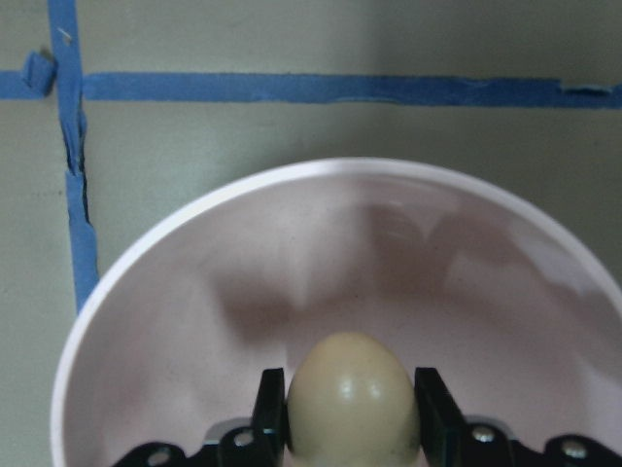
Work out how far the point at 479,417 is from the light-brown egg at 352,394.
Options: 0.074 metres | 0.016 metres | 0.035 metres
0.035 metres
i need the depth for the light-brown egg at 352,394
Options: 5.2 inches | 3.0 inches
5.2 inches
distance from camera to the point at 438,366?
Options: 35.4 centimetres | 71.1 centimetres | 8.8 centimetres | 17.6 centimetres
17.6 centimetres
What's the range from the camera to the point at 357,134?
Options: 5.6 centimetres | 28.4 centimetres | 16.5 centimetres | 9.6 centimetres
16.5 centimetres
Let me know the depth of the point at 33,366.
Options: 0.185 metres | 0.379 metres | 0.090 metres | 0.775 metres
0.185 metres
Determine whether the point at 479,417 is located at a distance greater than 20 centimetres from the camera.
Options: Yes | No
No
